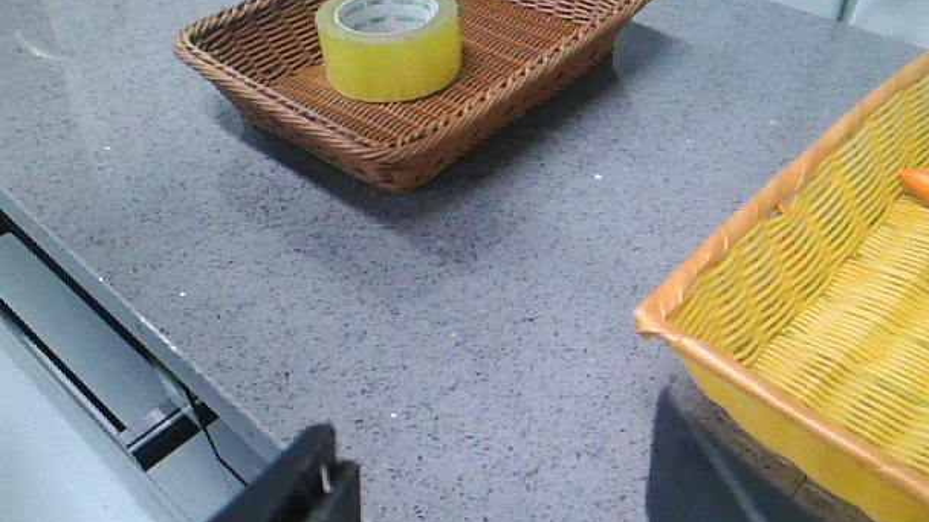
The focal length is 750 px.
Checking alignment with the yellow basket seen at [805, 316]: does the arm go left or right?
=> I'm going with right.
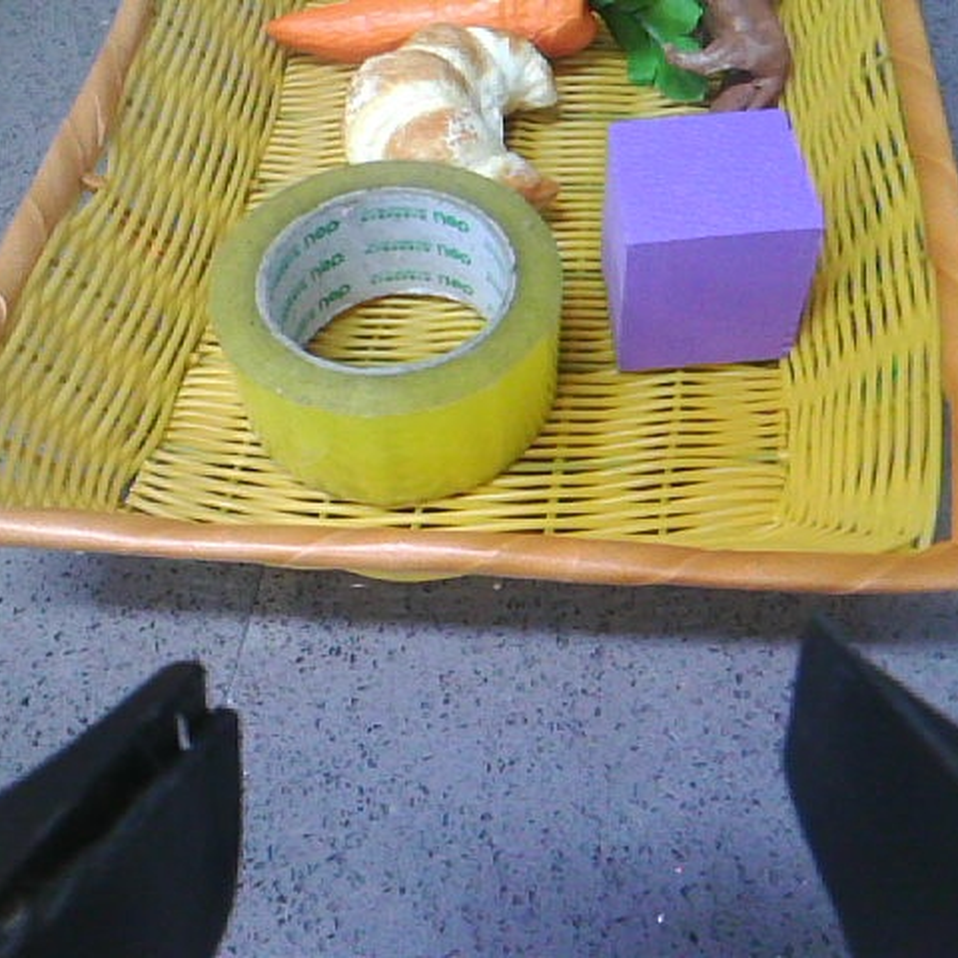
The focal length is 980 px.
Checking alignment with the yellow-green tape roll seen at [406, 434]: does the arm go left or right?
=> I'm going with left.
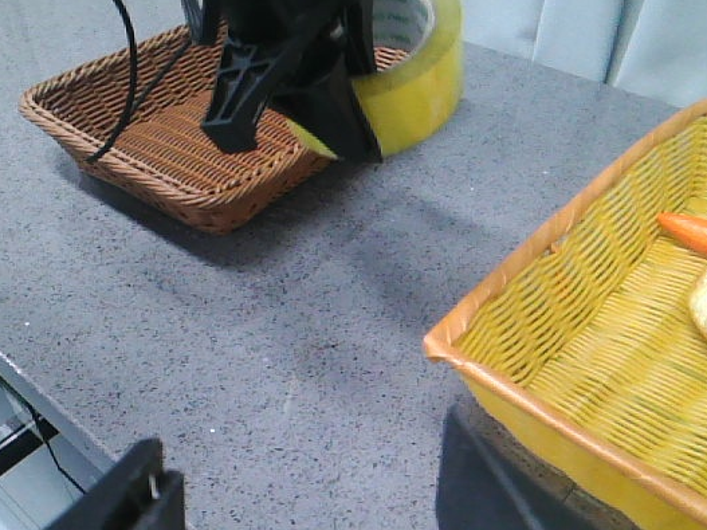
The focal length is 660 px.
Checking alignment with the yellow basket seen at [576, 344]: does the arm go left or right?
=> I'm going with right.
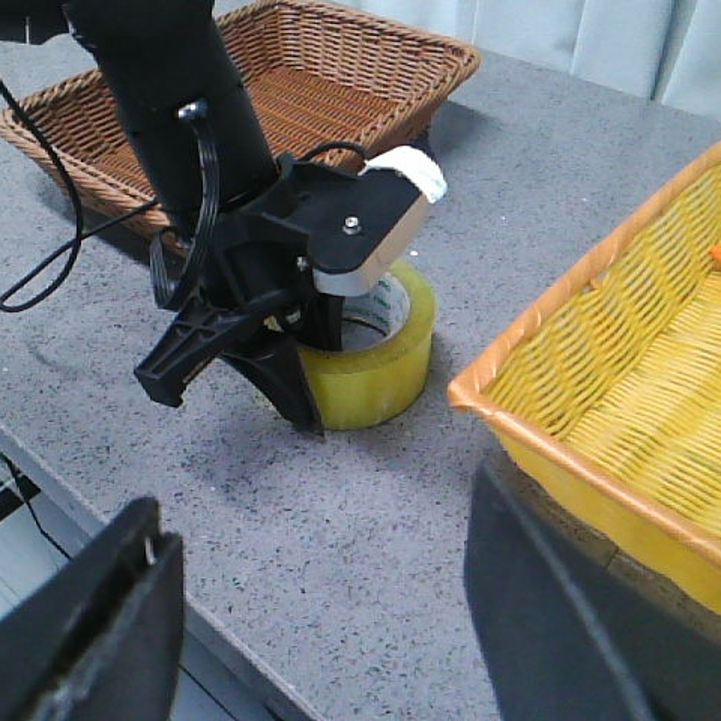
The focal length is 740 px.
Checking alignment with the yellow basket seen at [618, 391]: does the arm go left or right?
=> I'm going with right.
